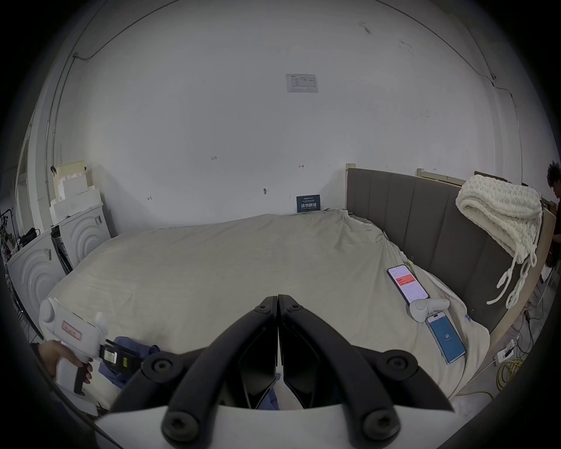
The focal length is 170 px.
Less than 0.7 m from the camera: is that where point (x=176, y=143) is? Nope.
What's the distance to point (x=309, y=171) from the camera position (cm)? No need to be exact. It's about 114 cm away.
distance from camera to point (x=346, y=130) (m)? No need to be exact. About 1.04 m.
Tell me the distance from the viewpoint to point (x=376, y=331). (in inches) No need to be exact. Around 12 in.
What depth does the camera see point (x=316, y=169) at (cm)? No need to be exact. Around 114 cm.
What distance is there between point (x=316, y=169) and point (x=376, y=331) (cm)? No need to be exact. It comes to 106 cm.
